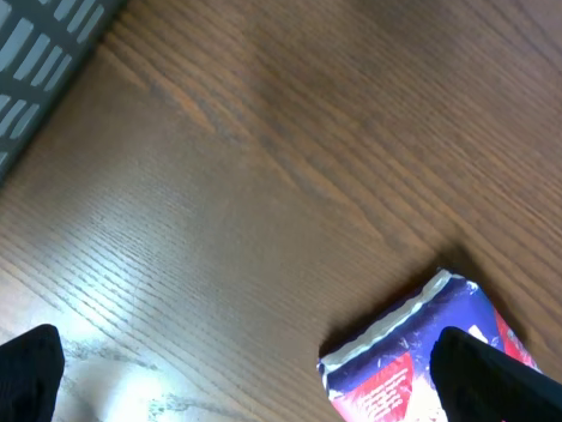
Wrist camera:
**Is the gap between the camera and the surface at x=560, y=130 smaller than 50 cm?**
Yes

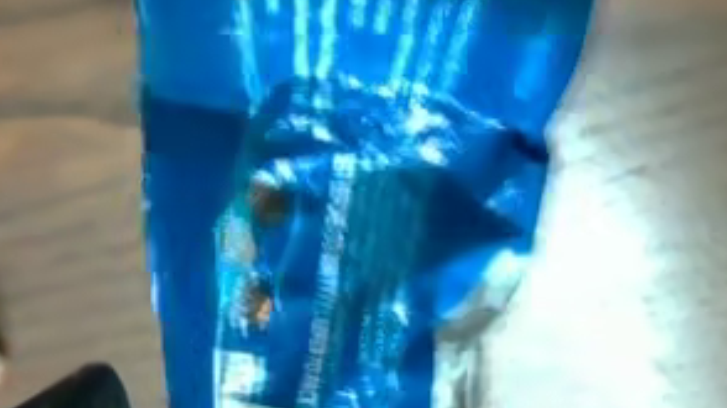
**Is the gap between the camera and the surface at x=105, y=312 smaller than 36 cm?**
Yes

